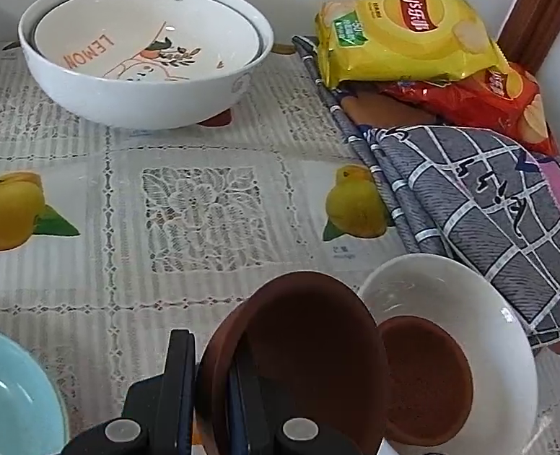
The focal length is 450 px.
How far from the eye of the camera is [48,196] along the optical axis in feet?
0.82

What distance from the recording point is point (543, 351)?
11.75 inches

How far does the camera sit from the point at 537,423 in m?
0.26

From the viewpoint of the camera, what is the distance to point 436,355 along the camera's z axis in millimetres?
224

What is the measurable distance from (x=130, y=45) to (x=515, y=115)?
0.38 m

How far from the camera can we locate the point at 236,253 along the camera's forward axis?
27.3 cm

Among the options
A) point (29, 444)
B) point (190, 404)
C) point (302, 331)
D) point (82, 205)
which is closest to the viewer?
point (190, 404)

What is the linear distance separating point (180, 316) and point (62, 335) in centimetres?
6.6

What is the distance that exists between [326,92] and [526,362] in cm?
29.6

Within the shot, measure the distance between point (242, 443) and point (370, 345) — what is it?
0.230 feet

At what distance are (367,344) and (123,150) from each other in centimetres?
22.4

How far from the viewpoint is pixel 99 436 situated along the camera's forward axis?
0.07m

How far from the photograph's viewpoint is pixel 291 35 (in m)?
0.48

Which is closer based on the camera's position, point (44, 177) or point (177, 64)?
point (44, 177)

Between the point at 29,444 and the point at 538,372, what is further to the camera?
the point at 538,372

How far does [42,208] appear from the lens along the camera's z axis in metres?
0.24

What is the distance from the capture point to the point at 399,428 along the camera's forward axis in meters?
0.19

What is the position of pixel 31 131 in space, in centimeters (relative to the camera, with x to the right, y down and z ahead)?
(-18.3, -7.4, 28.9)

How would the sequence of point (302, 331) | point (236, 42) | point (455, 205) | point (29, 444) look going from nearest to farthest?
point (302, 331)
point (29, 444)
point (455, 205)
point (236, 42)

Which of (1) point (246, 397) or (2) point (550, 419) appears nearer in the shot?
(1) point (246, 397)

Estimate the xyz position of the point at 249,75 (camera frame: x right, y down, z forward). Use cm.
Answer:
(-1.9, -10.3, 29.1)

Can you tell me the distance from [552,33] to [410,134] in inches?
16.24

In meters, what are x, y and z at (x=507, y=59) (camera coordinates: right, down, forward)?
(0.354, -0.248, 0.576)
